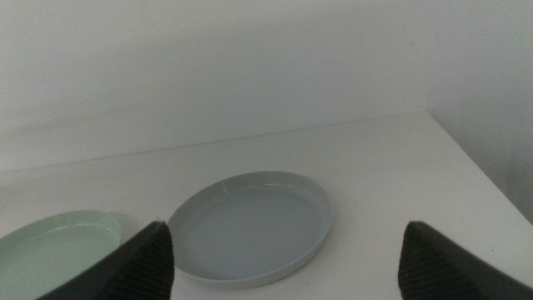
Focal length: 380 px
To grasp the grey bowl at 249,225, the jaws have to slide left.
Taken left-right from the claw, the green bowl at 54,249 is located 25.1 cm left.
To be level with the grey bowl at 249,225, the gripper must still advance 26.8 cm.
Depth-wise, along the approach, the green bowl at 54,249 lies in front of the fingers by 26.7 cm.
